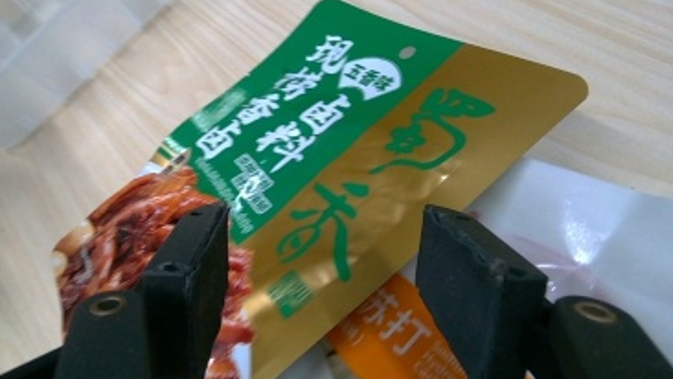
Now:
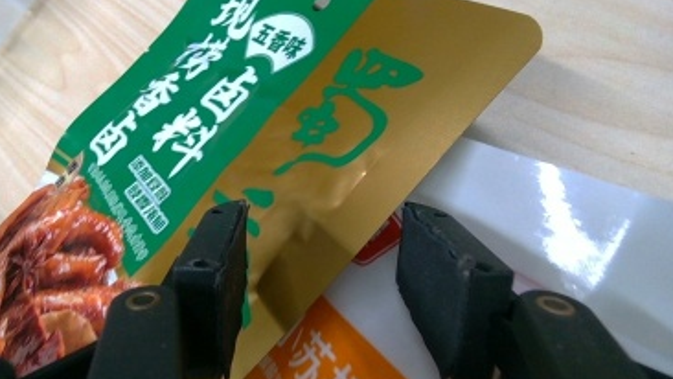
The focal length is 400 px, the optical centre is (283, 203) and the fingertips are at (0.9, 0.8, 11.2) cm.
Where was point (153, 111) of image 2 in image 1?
[256, 121]
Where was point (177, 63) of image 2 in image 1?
[276, 87]
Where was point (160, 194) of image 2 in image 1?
[264, 184]
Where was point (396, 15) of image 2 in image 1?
[472, 67]
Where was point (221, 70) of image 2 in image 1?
[317, 95]
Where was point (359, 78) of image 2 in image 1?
[442, 108]
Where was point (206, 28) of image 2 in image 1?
[302, 62]
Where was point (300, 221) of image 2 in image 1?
[392, 207]
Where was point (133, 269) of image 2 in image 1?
[240, 239]
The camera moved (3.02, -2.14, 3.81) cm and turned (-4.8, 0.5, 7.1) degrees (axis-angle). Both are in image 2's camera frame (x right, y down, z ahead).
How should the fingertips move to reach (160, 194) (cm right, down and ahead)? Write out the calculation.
Match in image 1: (264, 184)
Lens distortion: small
Corrected for the turn = (264, 184) rotated by (4.8, -0.5, -7.1) degrees = (256, 153)
Parallax in x = 256 − 160 = 96 px
Pixels from centre = 256 − 283 = -27 px
Depth = (focal length × move right − pixels from centre × move ahead) / parallax = (400 × 3.02 − (-27) × 3.81) / 96 = (1208 − (-102.87)) / 96 = 1310.87 / 96 = 13.7 cm
Right of the camera = (x − centre x) × depth / focal length = (160 − 283) × 13.7 / 400 = -4.2 cm
Down from the camera = (y − centre y) × depth / focal length = (194 − 203) × 13.7 / 400 = -0.3 cm
From the fingertips = (right, down, depth) − fingertips = (-4.2, -0.3, 13.7) − (0.9, 0.8, 11.2) = (-5.1, -1.1, 2.5) cm
Between the fingers? no
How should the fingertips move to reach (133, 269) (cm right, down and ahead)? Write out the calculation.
Match in image 1: (240, 239)
Lens distortion: small
Corrected for the turn = (240, 239) rotated by (4.8, -0.5, -7.1) degrees = (239, 211)
Parallax in x = 239 − 133 = 106 px
Pixels from centre = 239 − 283 = -44 px
Depth = (focal length × move right − pixels from centre × move ahead) / parallax = (400 × 3.02 − (-44) × 3.81) / 106 = (1208 − (-167.64)) / 106 = 1375.64 / 106 = 13.0 cm
Right of the camera = (x − centre x) × depth / focal length = (133 − 283) × 13.0 / 400 = -4.9 cm
Down from the camera = (y − centre y) × depth / focal length = (269 − 203) × 13.0 / 400 = 2.1 cm
From the fingertips = (right, down, depth) − fingertips = (-4.9, 2.1, 13.0) − (0.9, 0.8, 11.2) = (-5.8, 1.3, 1.8) cm
Between the fingers? no
